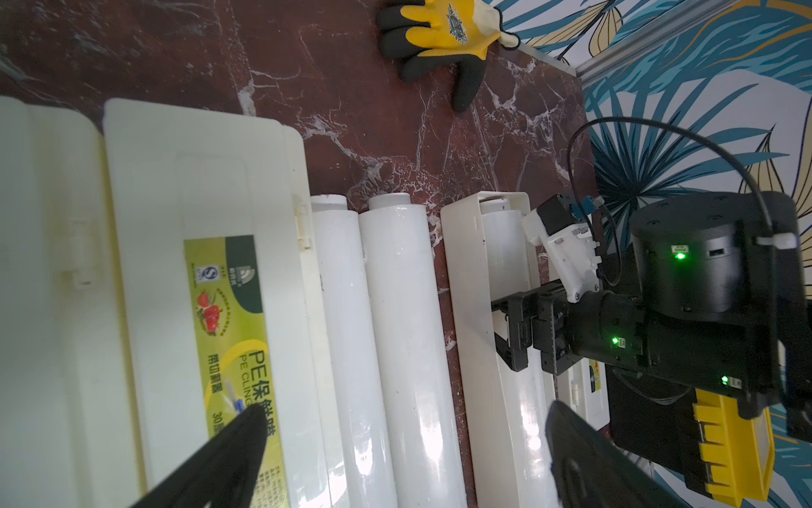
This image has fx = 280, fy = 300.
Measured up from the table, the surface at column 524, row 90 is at zero millimetres.
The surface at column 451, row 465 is fifty-three millimetres above the table.
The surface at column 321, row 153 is zero millimetres above the table.
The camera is two hundred fifty-eight millimetres above the table.
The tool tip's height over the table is one hundred seventy-four millimetres.
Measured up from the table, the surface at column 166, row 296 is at ninety millimetres.
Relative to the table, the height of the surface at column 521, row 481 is sixty-nine millimetres.
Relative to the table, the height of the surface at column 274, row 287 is eighty-nine millimetres.
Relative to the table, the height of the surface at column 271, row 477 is eighty-nine millimetres.
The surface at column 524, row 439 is seventy-two millimetres above the table.
